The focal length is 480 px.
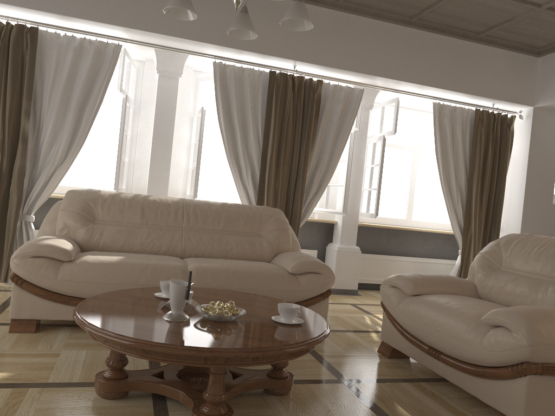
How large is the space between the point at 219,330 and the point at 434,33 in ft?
13.9

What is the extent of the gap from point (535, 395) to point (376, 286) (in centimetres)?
383

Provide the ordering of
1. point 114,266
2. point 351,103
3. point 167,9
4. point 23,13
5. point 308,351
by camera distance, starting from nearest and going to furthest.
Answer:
point 308,351
point 167,9
point 114,266
point 23,13
point 351,103

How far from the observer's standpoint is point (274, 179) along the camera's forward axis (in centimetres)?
463

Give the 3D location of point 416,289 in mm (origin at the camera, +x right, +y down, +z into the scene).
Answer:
(861, 505, 2976)

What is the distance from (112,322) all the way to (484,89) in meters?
4.71

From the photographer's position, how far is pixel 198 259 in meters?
3.43

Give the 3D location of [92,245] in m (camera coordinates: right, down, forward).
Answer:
(-1.33, 0.27, 3.46)

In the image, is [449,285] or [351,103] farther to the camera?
[351,103]

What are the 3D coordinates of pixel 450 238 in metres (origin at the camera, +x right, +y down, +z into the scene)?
(2.23, 0.39, 6.20)

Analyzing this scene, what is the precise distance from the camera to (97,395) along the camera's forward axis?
2.11 metres

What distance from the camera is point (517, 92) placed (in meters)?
5.32

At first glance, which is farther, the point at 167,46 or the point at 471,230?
the point at 471,230

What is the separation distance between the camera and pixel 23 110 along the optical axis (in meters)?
4.01

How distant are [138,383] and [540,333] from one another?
1.76 metres

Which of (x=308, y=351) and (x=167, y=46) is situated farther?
(x=167, y=46)

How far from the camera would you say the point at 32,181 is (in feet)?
13.7

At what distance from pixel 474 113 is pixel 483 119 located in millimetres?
133

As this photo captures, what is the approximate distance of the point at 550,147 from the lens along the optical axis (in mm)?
5485

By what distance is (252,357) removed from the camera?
1.81 meters

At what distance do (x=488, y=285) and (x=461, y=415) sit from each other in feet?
3.16

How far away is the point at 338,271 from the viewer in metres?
5.31

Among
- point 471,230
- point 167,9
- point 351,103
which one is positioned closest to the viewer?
point 167,9
